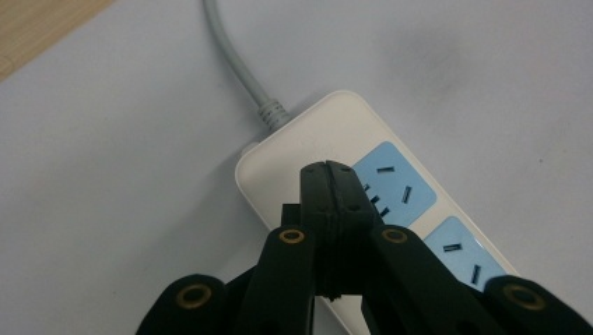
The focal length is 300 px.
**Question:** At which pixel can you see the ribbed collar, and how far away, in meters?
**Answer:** x=270, y=112, 0.149 m

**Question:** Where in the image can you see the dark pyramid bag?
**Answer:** This image doesn't seem to have a dark pyramid bag in it.

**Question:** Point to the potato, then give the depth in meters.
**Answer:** This image doesn't seem to have a potato in it.

